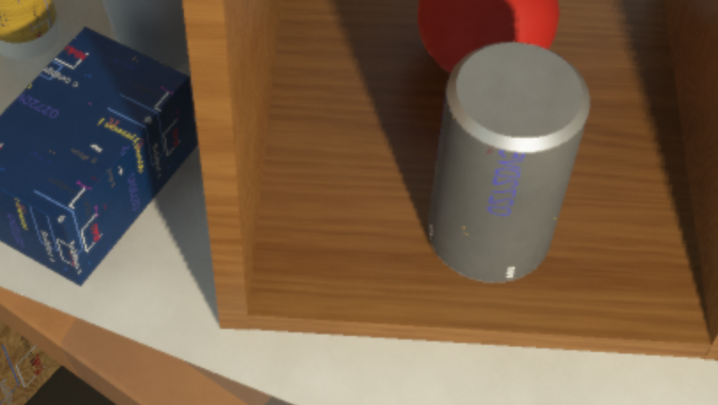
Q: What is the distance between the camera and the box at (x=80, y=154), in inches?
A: 25.4 inches.
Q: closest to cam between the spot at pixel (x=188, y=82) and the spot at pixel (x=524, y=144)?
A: The spot at pixel (x=524, y=144).
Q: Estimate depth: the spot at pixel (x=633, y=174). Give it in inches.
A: 28.0 inches.
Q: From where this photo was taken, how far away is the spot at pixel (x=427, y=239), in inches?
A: 26.8 inches.
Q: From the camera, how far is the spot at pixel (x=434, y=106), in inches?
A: 28.9 inches.
